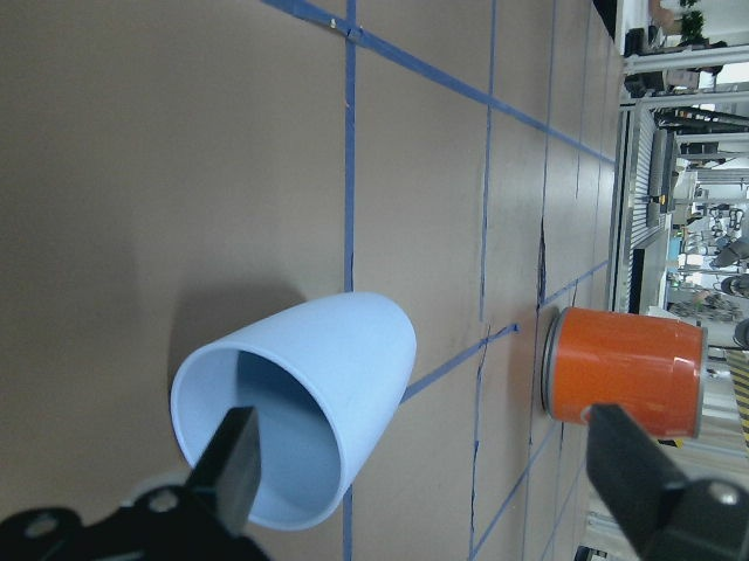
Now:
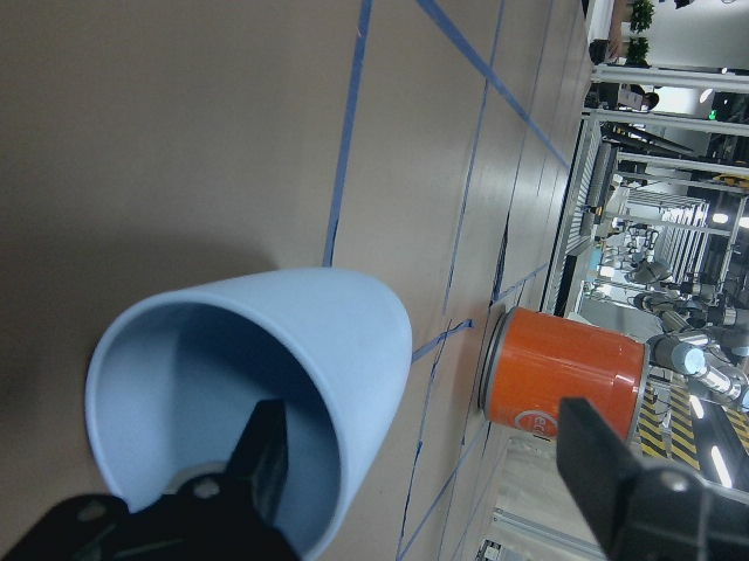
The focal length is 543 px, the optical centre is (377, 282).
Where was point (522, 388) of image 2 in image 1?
[582, 385]
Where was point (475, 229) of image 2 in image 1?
[503, 240]
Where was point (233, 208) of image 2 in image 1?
[260, 258]
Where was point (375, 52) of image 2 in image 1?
[365, 114]
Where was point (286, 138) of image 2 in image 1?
[296, 198]
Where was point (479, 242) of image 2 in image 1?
[510, 251]
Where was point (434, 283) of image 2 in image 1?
[465, 294]
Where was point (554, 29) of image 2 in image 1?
[562, 41]
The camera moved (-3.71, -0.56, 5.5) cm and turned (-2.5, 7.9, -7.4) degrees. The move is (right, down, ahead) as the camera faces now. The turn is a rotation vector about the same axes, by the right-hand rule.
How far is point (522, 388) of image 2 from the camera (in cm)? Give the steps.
In image 1: (582, 385)
Lens distortion: small
Without the rotation = (582, 385) rotated by (2.5, -7.9, 7.4) degrees = (487, 377)
Disparity in x = 487 − 522 = -35 px
Pixels from centre = 487 − 377 = 110 px
Depth = (focal length × move right − pixels from centre × move ahead) ÷ disparity = (543 × (-3.71) − 110 × 5.5) ÷ (-35) = (-2014.53 − 605) ÷ (-35) = -2619.53 ÷ (-35) = 74.8 cm
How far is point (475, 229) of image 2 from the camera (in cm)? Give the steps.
In image 1: (503, 240)
Lens distortion: small
Without the rotation = (503, 240) rotated by (2.5, -7.9, 7.4) degrees = (432, 229)
Disparity in x = 432 − 475 = -43 px
Pixels from centre = 432 − 377 = 55 px
Depth = (focal length × move right − pixels from centre × move ahead) ÷ disparity = (543 × (-3.71) − 55 × 5.5) ÷ (-43) = (-2014.53 − 302.5) ÷ (-43) = -2317.03 ÷ (-43) = 53.9 cm
